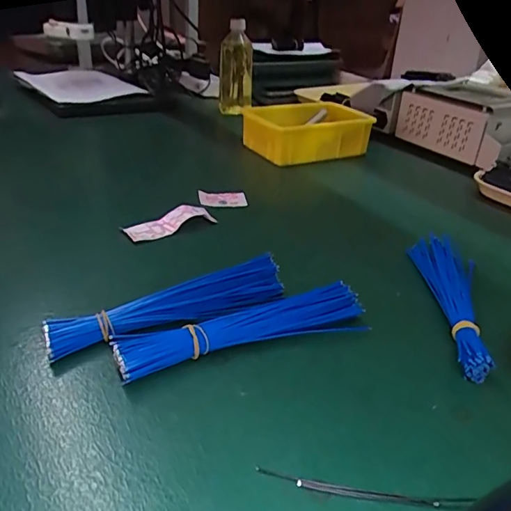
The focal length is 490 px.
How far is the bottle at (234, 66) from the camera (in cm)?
99.6
